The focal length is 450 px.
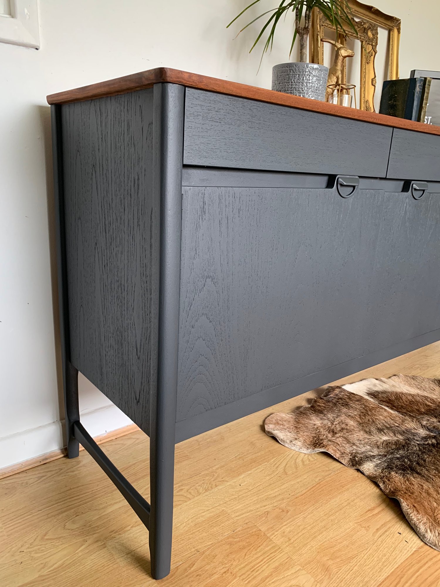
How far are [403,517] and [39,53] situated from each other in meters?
1.28

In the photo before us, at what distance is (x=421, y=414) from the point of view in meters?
1.39

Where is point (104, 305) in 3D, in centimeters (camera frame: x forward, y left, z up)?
(90, 23, -2)

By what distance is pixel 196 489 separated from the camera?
1056 millimetres

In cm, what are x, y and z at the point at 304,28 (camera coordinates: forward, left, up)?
(126, -23, 74)

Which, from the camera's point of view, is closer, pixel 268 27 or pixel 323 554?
pixel 323 554

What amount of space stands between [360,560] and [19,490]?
0.75 metres

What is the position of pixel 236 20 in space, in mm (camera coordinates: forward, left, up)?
(1265, -47, 763)

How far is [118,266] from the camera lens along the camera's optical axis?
825mm

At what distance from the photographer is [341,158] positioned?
931mm

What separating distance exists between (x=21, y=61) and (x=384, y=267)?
950 mm

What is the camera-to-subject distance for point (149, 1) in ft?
3.55

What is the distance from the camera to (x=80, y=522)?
37.4 inches

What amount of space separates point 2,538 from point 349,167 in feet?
3.41

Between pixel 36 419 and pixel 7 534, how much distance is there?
0.28 metres

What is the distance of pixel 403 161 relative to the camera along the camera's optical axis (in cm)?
109

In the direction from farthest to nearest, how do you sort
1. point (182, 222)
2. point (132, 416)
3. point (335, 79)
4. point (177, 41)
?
point (335, 79) → point (177, 41) → point (132, 416) → point (182, 222)

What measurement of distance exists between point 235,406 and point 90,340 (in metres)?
0.34

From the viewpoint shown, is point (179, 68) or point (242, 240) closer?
point (242, 240)

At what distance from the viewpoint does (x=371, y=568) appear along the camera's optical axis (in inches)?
34.5

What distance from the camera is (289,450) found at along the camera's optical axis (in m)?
1.21

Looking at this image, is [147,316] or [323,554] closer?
[147,316]

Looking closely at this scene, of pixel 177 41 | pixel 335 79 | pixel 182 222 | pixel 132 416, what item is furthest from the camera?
pixel 335 79
